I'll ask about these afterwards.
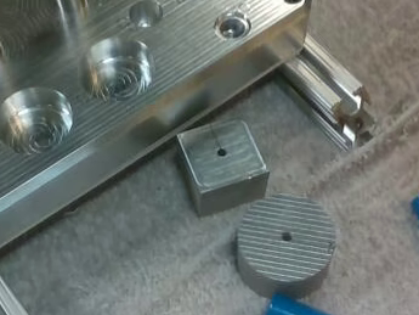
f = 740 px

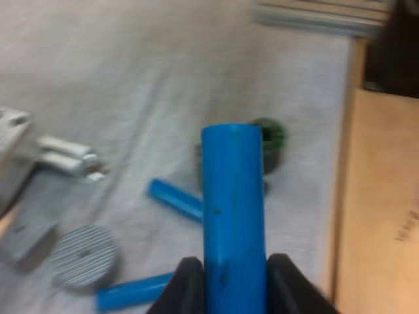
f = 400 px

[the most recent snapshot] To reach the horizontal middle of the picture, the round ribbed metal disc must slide right.
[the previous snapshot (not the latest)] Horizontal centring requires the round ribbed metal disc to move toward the left.
